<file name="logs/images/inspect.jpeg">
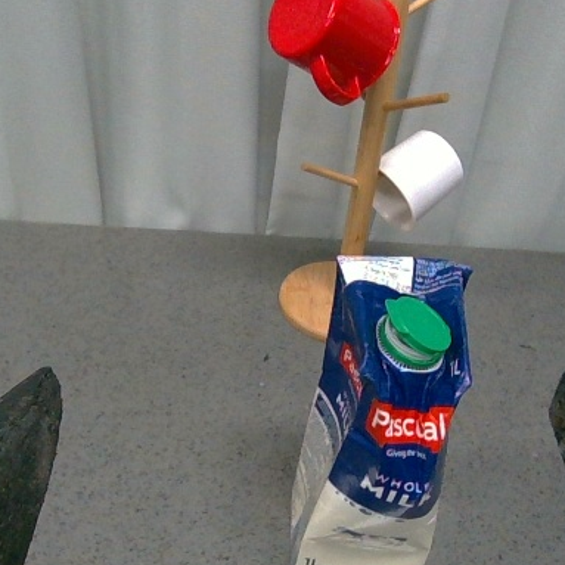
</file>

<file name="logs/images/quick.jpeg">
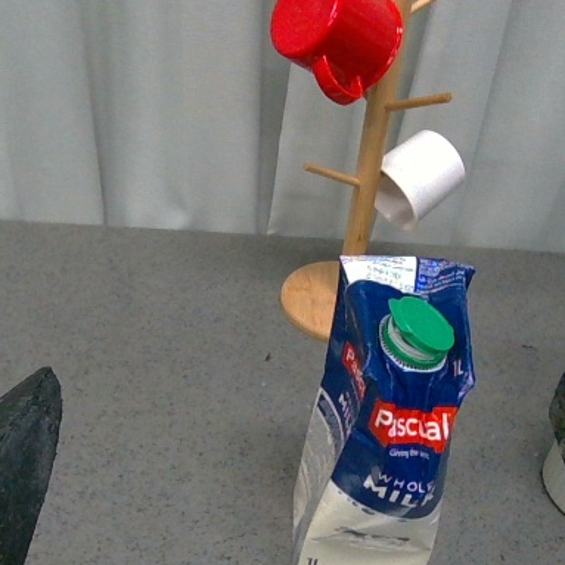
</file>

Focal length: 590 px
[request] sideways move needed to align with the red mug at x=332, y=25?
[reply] My estimate is 1.8 in to the right.
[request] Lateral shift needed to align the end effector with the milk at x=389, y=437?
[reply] Close to 2.0 in to the right.
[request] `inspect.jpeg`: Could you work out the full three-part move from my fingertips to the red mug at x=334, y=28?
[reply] Head 1.9 in to the right, 0.7 in up and 13.4 in forward.
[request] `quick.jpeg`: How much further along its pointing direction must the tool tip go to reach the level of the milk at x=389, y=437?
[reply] 4.2 in ahead.
